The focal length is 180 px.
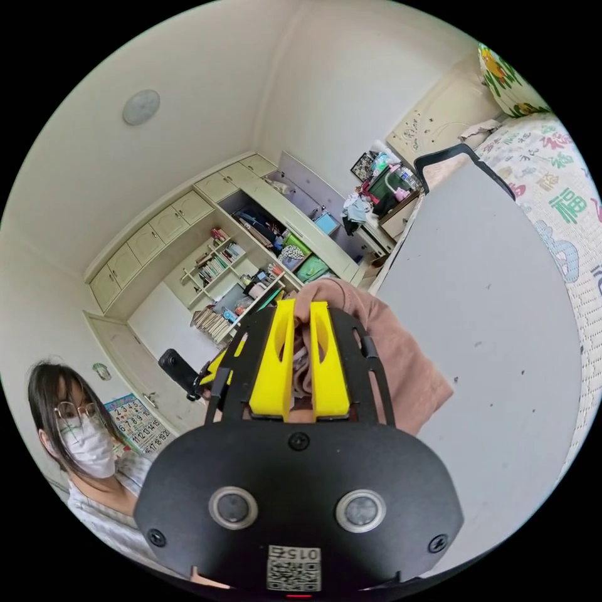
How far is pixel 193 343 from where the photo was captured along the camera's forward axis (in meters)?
2.485

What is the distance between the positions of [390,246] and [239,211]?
7.829 feet

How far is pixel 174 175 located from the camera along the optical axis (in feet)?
5.845

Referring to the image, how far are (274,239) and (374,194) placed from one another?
1528mm

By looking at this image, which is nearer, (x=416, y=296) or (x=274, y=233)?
(x=416, y=296)

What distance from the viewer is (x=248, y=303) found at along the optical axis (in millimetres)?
2394

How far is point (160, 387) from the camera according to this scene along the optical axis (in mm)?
1803

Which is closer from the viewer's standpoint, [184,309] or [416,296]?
[416,296]

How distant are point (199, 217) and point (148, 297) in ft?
5.222

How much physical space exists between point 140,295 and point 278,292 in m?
2.311

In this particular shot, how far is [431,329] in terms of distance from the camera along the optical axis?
10.18 inches

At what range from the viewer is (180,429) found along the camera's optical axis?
4.708 feet

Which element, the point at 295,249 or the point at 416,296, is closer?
the point at 416,296

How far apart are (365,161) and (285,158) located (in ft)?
4.779

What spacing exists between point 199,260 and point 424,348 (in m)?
3.075

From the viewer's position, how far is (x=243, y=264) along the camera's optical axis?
9.431 feet

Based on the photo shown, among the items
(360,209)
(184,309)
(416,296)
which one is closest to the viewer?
(416,296)

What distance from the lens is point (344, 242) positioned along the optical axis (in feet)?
9.948

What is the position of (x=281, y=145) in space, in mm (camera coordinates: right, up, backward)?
(-300, 2664, -2284)

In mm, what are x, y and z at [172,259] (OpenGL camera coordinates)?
(-2027, 687, -2369)

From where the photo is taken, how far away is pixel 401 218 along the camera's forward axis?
1586mm

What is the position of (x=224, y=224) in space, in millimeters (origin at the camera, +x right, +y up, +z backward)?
(-1208, 1257, -2551)

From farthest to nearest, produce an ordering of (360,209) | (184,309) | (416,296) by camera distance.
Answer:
(184,309) > (360,209) > (416,296)
